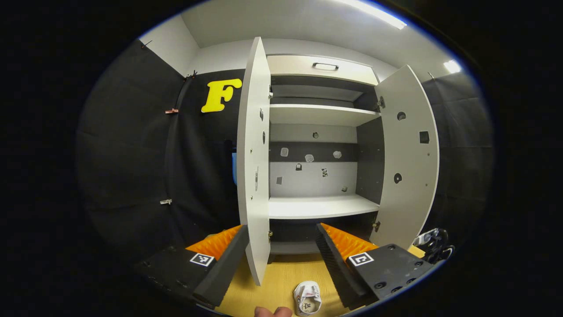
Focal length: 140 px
need distance the handle at (326, 64) to the cabinet at (319, 207)
Use cm. Digits only.
71.7

Taking depth into account, what's the distance between point (346, 137) and point (272, 137)? Use cm. Digits only.
41.4

Can you tell how far the cabinet at (319, 207) is from the camera? Use cm. Digits only.
53.8

Let me know the depth of the handle at (326, 64). Use cm. Digits only.
47.4

Tell me the distance from the viewpoint to point (193, 136). Use cm. Digits only.
82.1

From where this photo was taken, how far away is point (274, 74)? Use cm. Digits only.
48.9

For this photo, is point (169, 134) or point (267, 103) closer to the camera?
point (267, 103)

